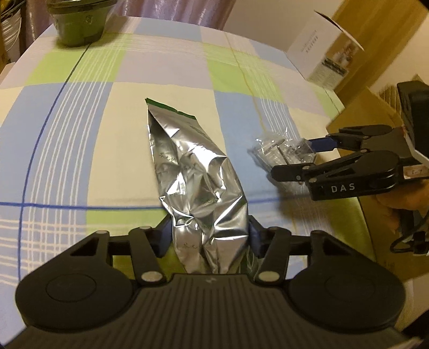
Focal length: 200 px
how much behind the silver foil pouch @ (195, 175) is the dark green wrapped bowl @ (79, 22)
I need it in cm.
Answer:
~5.5 cm
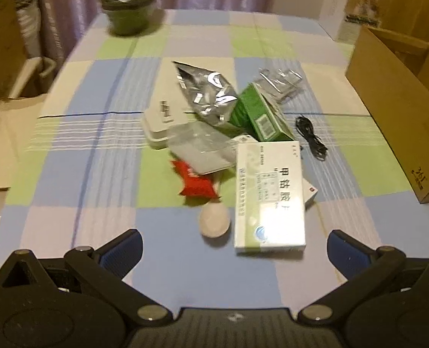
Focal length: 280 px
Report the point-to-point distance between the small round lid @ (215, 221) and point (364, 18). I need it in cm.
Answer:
~68.0 cm
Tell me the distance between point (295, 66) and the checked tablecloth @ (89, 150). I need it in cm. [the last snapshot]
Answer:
~43.6 cm
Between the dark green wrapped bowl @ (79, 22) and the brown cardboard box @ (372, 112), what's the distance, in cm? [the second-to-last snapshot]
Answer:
~50.9 cm
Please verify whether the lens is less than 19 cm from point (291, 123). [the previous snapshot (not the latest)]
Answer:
no
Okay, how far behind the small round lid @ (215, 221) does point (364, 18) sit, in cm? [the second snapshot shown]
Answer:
~29.4 cm
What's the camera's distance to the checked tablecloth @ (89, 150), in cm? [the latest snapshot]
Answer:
~37.5 cm
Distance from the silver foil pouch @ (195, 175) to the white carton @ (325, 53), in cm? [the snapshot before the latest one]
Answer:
~48.2 cm
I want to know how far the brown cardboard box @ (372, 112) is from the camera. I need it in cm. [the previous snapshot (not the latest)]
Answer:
~24.9 cm
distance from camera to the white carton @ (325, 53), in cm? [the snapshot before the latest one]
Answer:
~37.9 cm
